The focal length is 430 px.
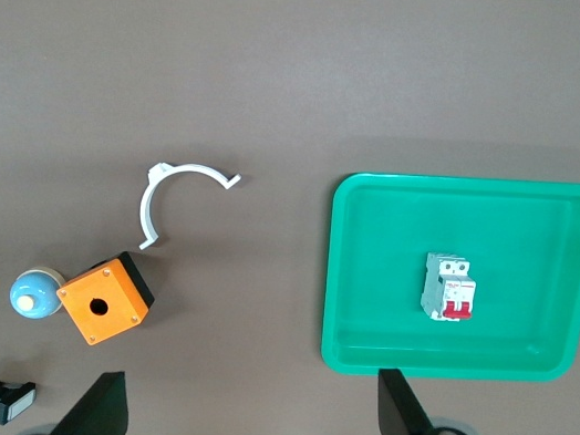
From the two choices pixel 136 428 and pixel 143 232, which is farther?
pixel 136 428

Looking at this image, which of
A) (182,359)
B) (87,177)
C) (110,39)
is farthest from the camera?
(182,359)

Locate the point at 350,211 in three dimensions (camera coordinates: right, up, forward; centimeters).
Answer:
(7.5, 0.7, 53.6)

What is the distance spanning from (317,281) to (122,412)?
423mm

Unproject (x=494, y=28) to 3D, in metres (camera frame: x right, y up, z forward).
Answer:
(0.233, 0.216, 0.492)

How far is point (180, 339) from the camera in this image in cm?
56.8

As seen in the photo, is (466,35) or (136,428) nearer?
(466,35)

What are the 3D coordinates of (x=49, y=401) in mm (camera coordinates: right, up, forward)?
(-337, -257, 583)

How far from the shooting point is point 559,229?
54.7 cm

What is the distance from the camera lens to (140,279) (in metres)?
0.535

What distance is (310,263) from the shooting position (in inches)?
21.63

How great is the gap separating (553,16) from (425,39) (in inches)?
5.78

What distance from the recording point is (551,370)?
55.8cm

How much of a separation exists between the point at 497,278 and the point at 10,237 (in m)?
0.628

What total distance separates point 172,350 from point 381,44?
1.530ft

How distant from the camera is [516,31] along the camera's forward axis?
49.3 centimetres

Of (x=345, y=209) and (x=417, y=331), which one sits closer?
(x=345, y=209)

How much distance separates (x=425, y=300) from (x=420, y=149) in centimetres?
18.9

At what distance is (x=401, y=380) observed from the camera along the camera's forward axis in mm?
138

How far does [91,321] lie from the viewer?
48.9cm

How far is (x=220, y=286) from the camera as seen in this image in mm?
552

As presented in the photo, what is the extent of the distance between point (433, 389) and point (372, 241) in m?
0.234

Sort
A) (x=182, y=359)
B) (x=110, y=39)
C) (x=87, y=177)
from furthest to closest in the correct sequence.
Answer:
(x=182, y=359) > (x=87, y=177) > (x=110, y=39)
